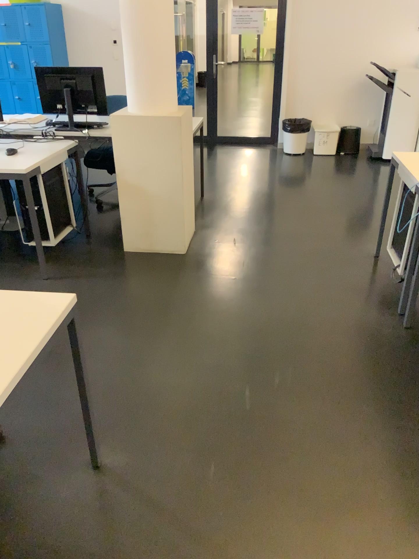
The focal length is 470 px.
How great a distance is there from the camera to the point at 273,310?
8.89 ft

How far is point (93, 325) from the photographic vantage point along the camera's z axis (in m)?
2.58

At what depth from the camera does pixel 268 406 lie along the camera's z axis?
2010 mm

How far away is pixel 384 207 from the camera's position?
3158mm

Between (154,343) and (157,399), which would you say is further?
(154,343)

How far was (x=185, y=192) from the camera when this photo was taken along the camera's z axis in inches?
131

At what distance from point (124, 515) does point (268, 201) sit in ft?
11.2

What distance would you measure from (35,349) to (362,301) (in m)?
2.09

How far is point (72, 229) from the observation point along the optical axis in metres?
3.50

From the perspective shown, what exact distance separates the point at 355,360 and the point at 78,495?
1.39m

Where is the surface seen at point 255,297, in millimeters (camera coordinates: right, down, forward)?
(285, 144, 2848)

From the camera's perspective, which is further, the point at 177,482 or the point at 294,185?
the point at 294,185

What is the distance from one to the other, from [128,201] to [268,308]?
49.8 inches

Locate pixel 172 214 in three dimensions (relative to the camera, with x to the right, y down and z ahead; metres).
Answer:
(-0.26, -0.42, 3.33)

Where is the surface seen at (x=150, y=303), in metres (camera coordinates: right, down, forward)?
(-0.35, 0.18, 2.79)

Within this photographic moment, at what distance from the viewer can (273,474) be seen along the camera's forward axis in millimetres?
1699

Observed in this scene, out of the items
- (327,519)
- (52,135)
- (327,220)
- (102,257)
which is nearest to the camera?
(327,519)

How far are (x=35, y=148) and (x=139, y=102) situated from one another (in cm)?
85

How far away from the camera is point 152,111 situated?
3.01 meters

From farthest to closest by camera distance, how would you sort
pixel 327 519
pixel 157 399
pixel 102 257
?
pixel 102 257 > pixel 157 399 > pixel 327 519

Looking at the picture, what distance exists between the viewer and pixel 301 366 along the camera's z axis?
2.25 m

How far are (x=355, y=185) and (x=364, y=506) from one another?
12.9 ft

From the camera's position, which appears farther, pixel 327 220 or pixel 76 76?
pixel 327 220
